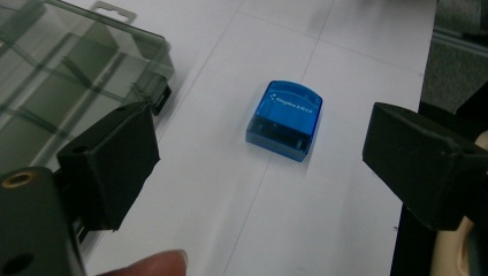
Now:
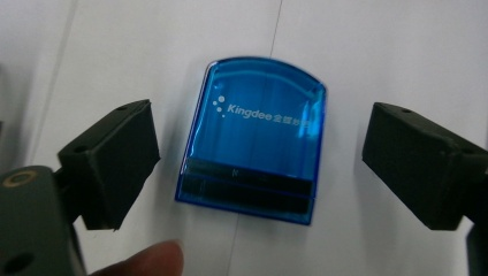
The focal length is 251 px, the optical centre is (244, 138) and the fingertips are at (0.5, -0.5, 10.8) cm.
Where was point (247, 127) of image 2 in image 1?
[284, 108]
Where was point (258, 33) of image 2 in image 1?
[294, 78]
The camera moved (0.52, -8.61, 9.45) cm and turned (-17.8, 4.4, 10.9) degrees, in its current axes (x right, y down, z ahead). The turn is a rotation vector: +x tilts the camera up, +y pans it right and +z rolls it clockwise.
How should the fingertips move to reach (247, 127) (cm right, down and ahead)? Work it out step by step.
In image 1: (284, 108)
Lens distortion: small
Without the rotation = (284, 108) rotated by (17.8, -4.4, -10.9) degrees = (252, 18)
Shift in y = 18 − 127 = -109 px
Pixels from centre = 18 − 138 = -120 px
Depth = (focal length × move down − pixels from centre × move ahead) / shift = (251 × (-8.61) − (-120) × 9.45) / (-109) = (-2161.11 − (-1134)) / (-109) = -1027.11 / (-109) = 9.4 cm
Right of the camera = (x − centre x) × depth / focal length = (247 − 244) × 9.4 / 251 = 0.1 cm
Down from the camera = (y − centre y) × depth / focal length = (127 − 138) × 9.4 / 251 = -0.4 cm
From the fingertips = (right, down, depth) − fingertips = (0.1, -0.4, 9.4) − (0.5, -0.5, 10.8) = (-0.4, 0.1, -1.4) cm
Is that point where the fingertips would close? yes
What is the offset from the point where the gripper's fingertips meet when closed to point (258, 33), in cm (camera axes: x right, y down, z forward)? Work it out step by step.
In image 1: (294, 78)
Lens distortion: small
Without the rotation = (294, 78) rotated by (17.8, -4.4, -10.9) degrees = (258, -21)
Shift in y = -21 − 33 = -54 px
Pixels from centre = -21 − 138 = -159 px
Depth = (focal length × move down − pixels from centre × move ahead) / shift = (251 × (-8.61) − (-159) × 9.45) / (-54) = (-2161.11 − (-1502.55)) / (-54) = -658.56 / (-54) = 12.2 cm
Right of the camera = (x − centre x) × depth / focal length = (258 − 244) × 12.2 / 251 = 0.7 cm
Down from the camera = (y − centre y) × depth / focal length = (33 − 138) × 12.2 / 251 = -5.1 cm
From the fingertips = (right, down, depth) − fingertips = (0.7, -5.1, 12.2) − (0.5, -0.5, 10.8) = (0.2, -4.6, 1.4) cm
Is that point where the fingertips would close? no
